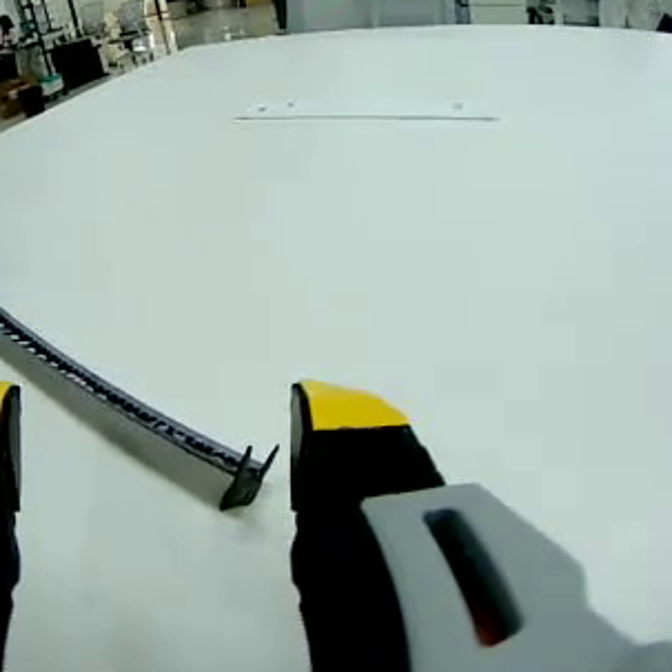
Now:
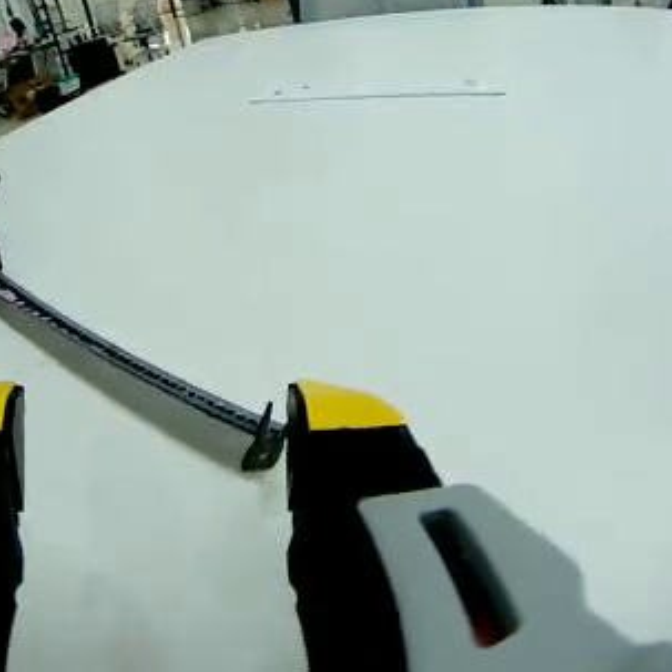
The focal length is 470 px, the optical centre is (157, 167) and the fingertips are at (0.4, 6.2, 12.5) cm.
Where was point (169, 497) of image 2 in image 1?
[151, 530]
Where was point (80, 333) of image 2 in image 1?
[60, 360]
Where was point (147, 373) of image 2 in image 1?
[126, 406]
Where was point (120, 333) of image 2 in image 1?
[100, 362]
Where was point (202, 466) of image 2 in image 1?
[184, 501]
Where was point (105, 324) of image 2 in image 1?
[84, 350]
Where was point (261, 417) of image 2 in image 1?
[241, 456]
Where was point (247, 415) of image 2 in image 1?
[226, 453]
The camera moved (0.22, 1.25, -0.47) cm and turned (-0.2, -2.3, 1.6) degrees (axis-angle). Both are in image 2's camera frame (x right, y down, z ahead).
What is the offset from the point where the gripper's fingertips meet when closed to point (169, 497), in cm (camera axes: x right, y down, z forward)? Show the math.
Match in image 1: (151, 530)
Lens distortion: too large to triangulate
Depth by eye ≈ 13.6 cm
Right of the camera ≈ 0.4 cm
Down from the camera ≈ 11.7 cm
Offset = (right, down, depth) - fingertips = (0.4, 11.7, 13.6) - (0.4, 6.2, 12.5) = (0.0, 5.5, 1.1) cm
Between the fingers? no
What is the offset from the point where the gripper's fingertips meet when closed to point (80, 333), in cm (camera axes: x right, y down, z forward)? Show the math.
Match in image 1: (60, 360)
Lens distortion: too large to triangulate
Depth by eye ≈ 22.9 cm
Right of the camera ≈ -4.0 cm
Down from the camera ≈ 8.6 cm
Offset = (right, down, depth) - fingertips = (-4.0, 8.6, 22.9) - (0.4, 6.2, 12.5) = (-4.4, 2.4, 10.4) cm
Between the fingers? no
